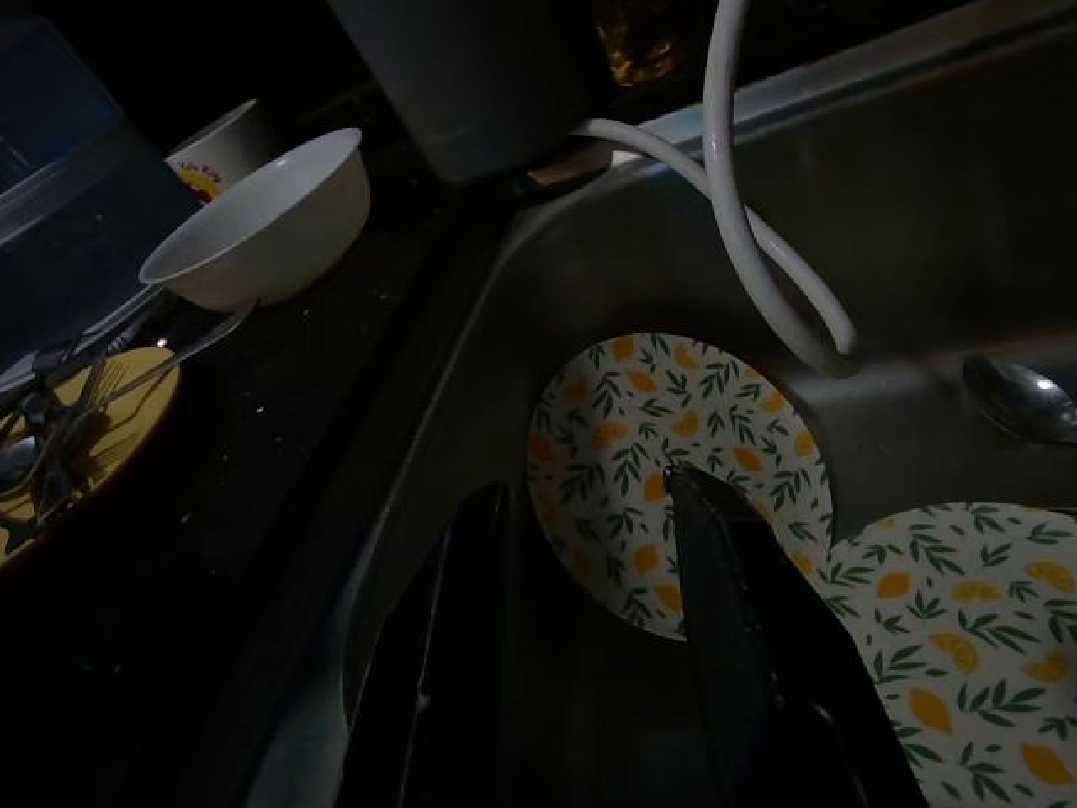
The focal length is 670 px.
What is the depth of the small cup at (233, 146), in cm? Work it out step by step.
True span ≈ 7.2 cm
Edge pixels: (184, 180), (264, 125)
Span in the image = √((264 - 184)² + (180 - 125)²) = 97 px
Depth = focal length · true span / span in the image = 670 · 7.2 / 97 = 49.7 cm
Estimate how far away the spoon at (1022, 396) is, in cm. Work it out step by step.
True span ≈ 3.5 cm
Edge pixels: (1006, 431), (1035, 372)
Span in the image = √((1035 - 1006)² + (431 - 372)²) = 66 px
Depth = focal length · true span / span in the image = 670 · 3.5 / 66 = 35.5 cm
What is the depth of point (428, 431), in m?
0.291
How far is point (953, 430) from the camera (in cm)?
37.6
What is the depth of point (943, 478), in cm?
36.0
